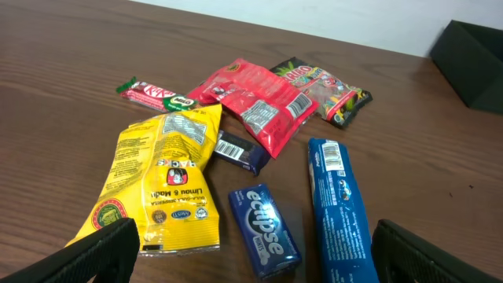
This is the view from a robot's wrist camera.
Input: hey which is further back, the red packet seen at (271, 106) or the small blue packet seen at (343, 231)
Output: The red packet
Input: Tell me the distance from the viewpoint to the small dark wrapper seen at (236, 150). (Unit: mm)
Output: 280 millimetres
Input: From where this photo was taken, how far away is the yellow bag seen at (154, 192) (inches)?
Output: 8.0 inches
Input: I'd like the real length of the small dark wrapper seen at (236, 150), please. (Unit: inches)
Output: 2.3 inches
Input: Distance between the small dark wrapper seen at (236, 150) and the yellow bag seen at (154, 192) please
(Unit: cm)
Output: 10.3 centimetres
